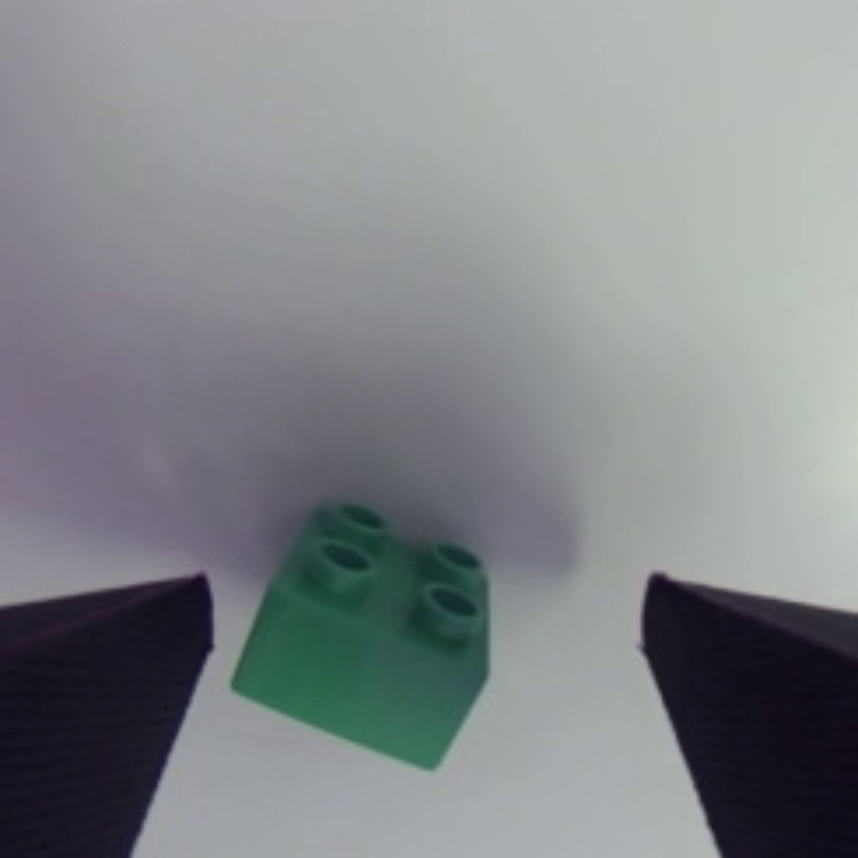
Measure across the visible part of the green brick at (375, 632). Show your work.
Physical span ≈ 3.1 cm
Opposite edges: (266, 587), (486, 679)
Span in the image = √((486 - 266)² + (679 - 587)²) = 238 px
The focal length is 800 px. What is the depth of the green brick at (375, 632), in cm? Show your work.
Distance from the camera = focal length · physical span / span in the image = 800 · 3.1 / 238 = 10.4 cm
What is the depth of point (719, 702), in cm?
8.5
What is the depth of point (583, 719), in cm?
13.5
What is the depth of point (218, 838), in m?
0.147
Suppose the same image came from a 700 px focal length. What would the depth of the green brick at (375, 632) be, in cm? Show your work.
Distance from the camera = focal length · physical span / span in the image = 700 · 3.1 / 238 = 9.1 cm
